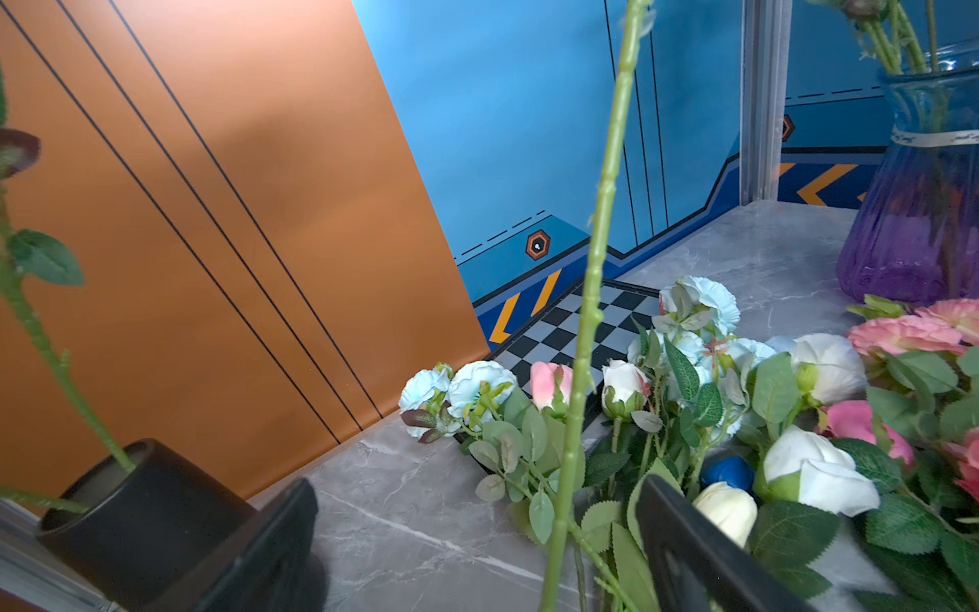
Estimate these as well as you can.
The forward distance from the fingertips along the approach axis to the pink flower near (x=851, y=415) is 14 cm.
The photo places the black-and-white chequered board near (x=545, y=340) at a depth of 47 cm.
Looking down the gripper's axis, the fingertips are behind the black vase near (x=164, y=513) by 9 cm.
In the wrist camera view, aligning the jaws with the black vase near (x=164, y=513) takes a move of 22 cm to the left and 14 cm down.
The left/right gap between the gripper fingers and the pink flower near (x=851, y=415) measures 29 cm to the right.
